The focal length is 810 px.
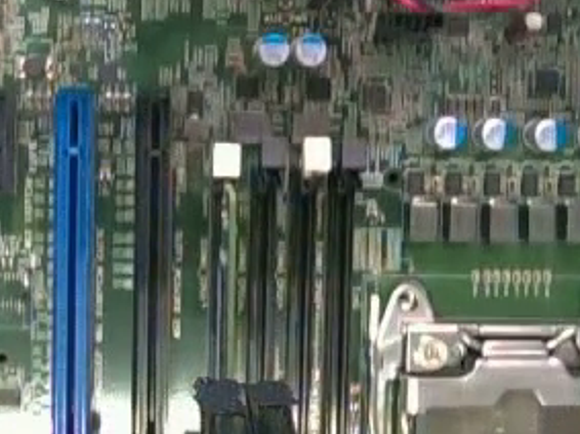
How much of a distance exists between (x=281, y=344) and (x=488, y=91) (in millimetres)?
87

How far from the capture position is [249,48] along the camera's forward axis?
0.211 meters

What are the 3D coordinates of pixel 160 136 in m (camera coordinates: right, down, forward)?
(-0.033, -0.021, 0.204)

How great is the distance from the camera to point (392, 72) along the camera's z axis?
21.6 centimetres

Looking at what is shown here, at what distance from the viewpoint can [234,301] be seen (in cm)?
21.6

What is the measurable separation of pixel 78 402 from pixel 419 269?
9.6 centimetres

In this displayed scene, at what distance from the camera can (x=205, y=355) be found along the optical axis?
21.7cm

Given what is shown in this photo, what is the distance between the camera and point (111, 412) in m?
0.215

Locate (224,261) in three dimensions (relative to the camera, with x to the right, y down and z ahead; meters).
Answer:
(-0.018, 0.011, 0.214)

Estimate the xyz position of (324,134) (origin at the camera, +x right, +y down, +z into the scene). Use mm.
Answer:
(9, -22, 211)

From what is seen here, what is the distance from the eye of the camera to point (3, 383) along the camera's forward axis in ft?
0.694

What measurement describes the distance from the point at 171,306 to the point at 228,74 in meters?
0.063

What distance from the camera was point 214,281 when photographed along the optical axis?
0.215 meters

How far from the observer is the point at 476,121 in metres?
0.219

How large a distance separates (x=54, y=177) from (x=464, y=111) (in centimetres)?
11.0

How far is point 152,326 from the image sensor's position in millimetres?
213

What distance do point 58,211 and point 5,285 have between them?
26mm
